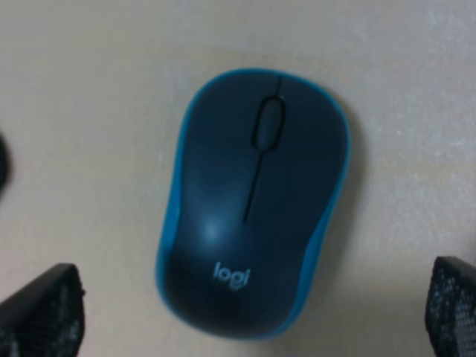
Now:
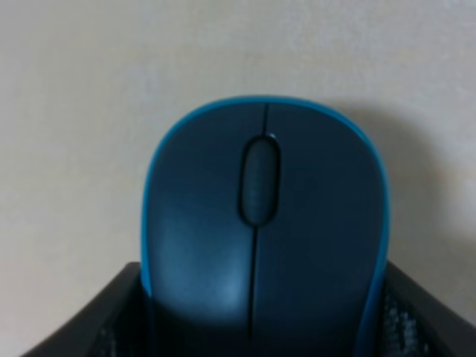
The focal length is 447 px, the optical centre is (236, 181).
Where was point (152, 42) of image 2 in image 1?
[182, 40]
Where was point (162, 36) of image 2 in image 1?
[191, 36]
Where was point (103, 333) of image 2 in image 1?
on the gripper
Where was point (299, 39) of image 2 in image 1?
[309, 43]
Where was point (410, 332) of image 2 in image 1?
on the gripper
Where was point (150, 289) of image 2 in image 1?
moved
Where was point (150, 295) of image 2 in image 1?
moved
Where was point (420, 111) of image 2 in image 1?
[409, 107]
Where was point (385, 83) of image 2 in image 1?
[380, 83]
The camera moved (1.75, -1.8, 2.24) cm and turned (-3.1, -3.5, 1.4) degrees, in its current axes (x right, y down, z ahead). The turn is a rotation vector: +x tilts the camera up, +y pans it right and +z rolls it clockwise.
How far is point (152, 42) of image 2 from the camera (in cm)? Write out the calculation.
Match in image 1: (182, 40)
Lens distortion: small
With the camera's turn undone = (182, 40) rotated by (3.1, 3.5, -1.4) degrees = (205, 15)
Disparity in x = 205 - 152 = 53 px
Pixels from centre = 205 - 236 = -31 px
Depth = (focal length * move right - pixels from centre * move ahead) / disparity = (447 * 1.75 - (-31) * 2.24) / 53 = (782.25 - (-69.44)) / 53 = 851.69 / 53 = 16.1 cm
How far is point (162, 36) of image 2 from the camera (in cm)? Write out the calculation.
Match in image 1: (191, 36)
Lens distortion: small
With the camera's turn undone = (191, 36) rotated by (3.1, 3.5, -1.4) degrees = (214, 10)
Disparity in x = 214 - 162 = 52 px
Pixels from centre = 214 - 236 = -22 px
Depth = (focal length * move right - pixels from centre * move ahead) / disparity = (447 * 1.75 - (-22) * 2.24) / 52 = (782.25 - (-49.28)) / 52 = 831.53 / 52 = 16.0 cm
